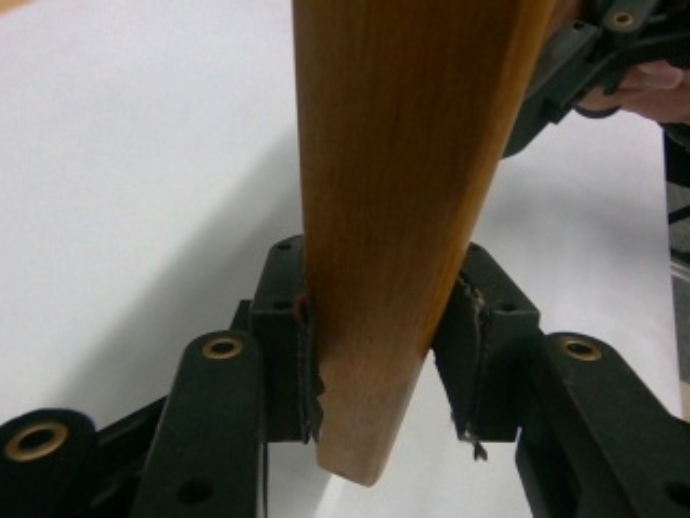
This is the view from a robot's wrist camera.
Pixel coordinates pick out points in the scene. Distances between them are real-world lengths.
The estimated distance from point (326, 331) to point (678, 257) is 1.558m.
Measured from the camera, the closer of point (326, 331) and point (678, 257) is point (326, 331).
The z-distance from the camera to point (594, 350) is 0.072m.
